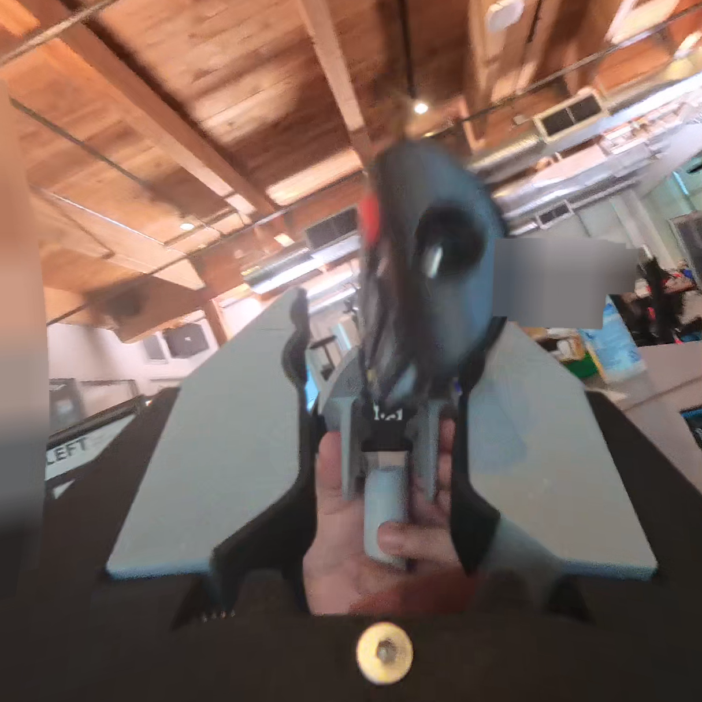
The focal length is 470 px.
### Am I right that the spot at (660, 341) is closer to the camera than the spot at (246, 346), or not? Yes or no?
no

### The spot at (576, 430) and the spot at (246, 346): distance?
70 millimeters

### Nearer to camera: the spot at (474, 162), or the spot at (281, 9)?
the spot at (281, 9)

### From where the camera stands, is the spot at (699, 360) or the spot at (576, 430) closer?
the spot at (576, 430)

